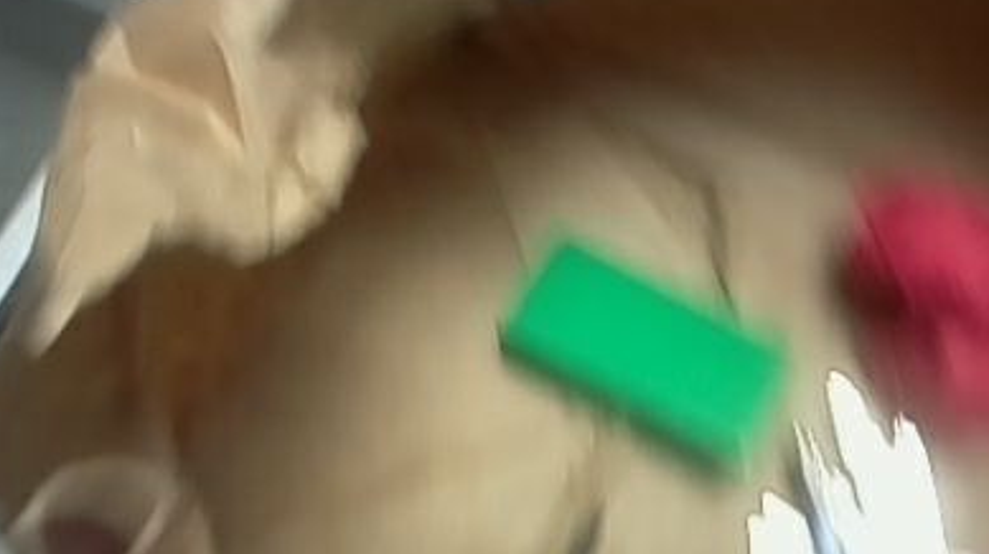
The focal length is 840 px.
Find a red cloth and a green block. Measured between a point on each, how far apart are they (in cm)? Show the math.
Red cloth: pixel (975, 288), depth ≈ 15.1 cm
Green block: pixel (669, 359), depth ≈ 18.0 cm
Gap in the image plane ≈ 5.3 cm
Depth gap = 18.0 - 15.1 = 2.9 cm
Straight-line distance = sqrt(gap in the image plane^2 + depth gap^2) = sqrt(5.3^2 + 2.9^2) = 6.0 cm
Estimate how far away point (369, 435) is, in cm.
18.6
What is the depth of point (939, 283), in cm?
15.2
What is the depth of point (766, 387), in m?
0.177
